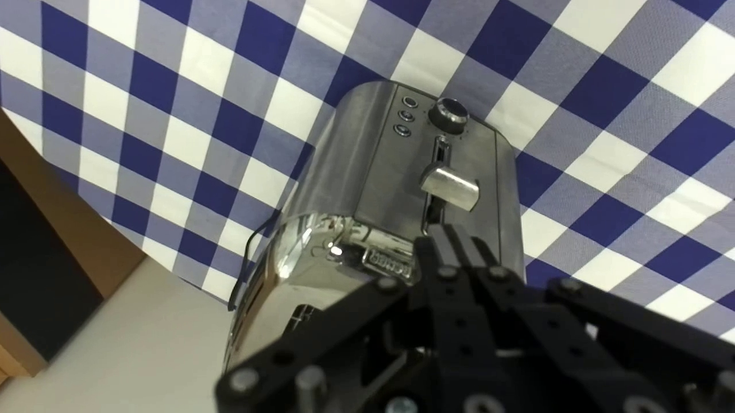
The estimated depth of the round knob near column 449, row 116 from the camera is 11.2 inches.
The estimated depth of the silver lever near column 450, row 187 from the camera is 8.5 inches.
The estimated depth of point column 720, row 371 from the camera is 3.6 inches.
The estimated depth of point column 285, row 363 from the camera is 3.5 inches.
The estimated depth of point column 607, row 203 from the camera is 14.0 inches.
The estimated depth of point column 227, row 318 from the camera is 34.3 inches.
